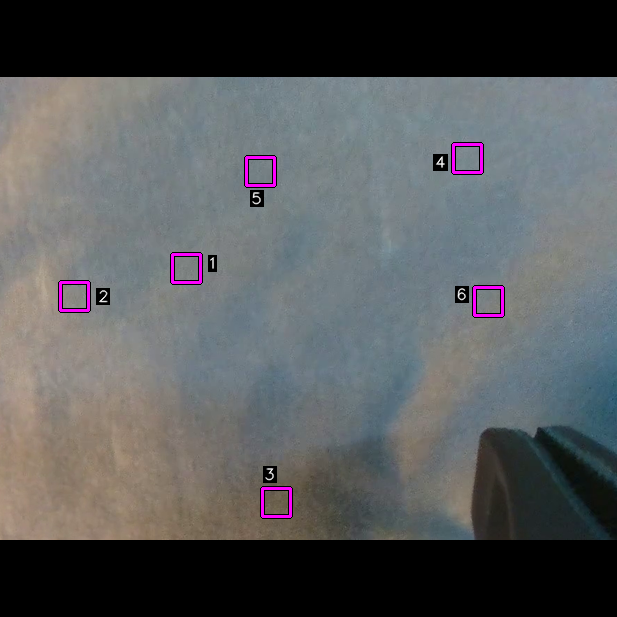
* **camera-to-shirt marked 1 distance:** 13.8 centimeters
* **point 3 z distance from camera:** 14.0 centimeters
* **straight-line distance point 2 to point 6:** 9.1 centimeters
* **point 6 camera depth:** 14.3 centimeters
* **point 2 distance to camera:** 13.6 centimeters
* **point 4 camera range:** 14.1 centimeters
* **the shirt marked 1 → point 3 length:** 5.6 centimeters
